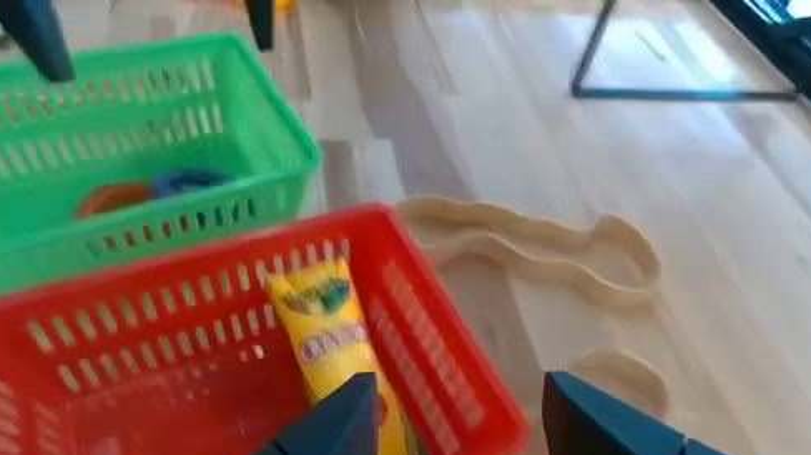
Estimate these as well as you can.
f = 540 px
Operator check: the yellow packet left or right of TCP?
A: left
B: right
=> A
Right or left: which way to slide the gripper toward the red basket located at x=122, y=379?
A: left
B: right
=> A
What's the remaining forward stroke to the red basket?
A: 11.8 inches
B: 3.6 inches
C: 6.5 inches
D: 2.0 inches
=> B
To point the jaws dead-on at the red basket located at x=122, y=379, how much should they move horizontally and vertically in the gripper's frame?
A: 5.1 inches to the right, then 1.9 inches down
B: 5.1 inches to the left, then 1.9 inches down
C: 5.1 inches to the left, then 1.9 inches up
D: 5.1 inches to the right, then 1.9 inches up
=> B
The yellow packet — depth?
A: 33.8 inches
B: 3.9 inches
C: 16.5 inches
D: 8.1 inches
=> D
